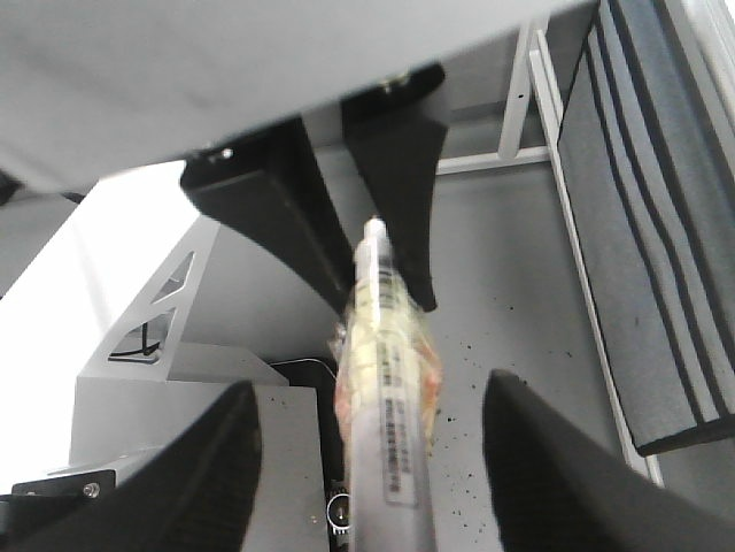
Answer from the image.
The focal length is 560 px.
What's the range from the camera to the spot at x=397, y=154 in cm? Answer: about 11.7 centimeters
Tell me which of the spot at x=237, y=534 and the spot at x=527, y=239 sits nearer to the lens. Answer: the spot at x=237, y=534
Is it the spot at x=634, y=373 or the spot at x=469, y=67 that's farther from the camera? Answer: the spot at x=469, y=67
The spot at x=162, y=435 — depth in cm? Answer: about 54.5 centimeters
